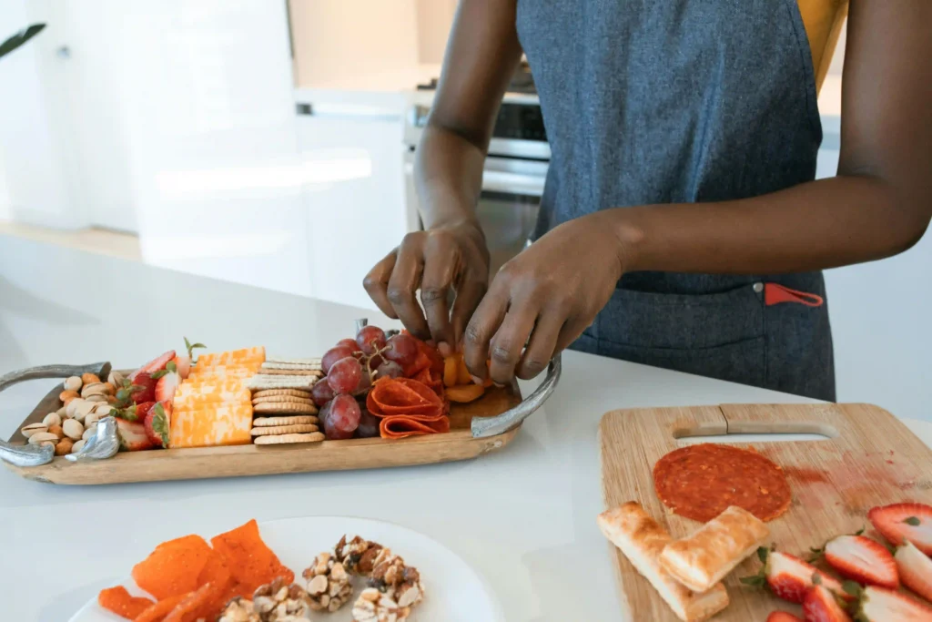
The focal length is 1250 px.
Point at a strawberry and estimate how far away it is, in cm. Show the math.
Position in the image: (789, 576)
Opposite edges: (743, 577), (844, 590)
Span in the image = sqrt((844 - 743)^2 + (590 - 577)^2) = 102 px
Physical span: about 5.8 cm
Depth = focal length * physical span / span in the image = 1250 * 5.8 / 102 = 71.1 cm
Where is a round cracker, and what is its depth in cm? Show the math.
Position in the image: (289, 438)
Opposite edges: (254, 441), (325, 436)
Span in the image = sqrt((325 - 254)^2 + (441 - 436)^2) = 71 px
Physical span: about 4.9 cm
Depth = focal length * physical span / span in the image = 1250 * 4.9 / 71 = 86.3 cm
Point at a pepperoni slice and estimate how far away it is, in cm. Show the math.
Position in the image: (721, 482)
Opposite edges: (653, 475), (788, 489)
Span in the image = sqrt((788 - 653)^2 + (489 - 475)^2) = 136 px
Physical span: about 8.8 cm
Depth = focal length * physical span / span in the image = 1250 * 8.8 / 136 = 80.9 cm
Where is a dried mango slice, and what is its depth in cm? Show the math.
Position in the image: (248, 558)
Opposite edges: (226, 533), (288, 584)
Span in the image = sqrt((288 - 226)^2 + (584 - 533)^2) = 80 px
Physical span: about 4.9 cm
Depth = focal length * physical span / span in the image = 1250 * 4.9 / 80 = 76.6 cm
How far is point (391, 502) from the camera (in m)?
0.84
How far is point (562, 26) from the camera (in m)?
1.04
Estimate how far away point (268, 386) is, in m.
0.89
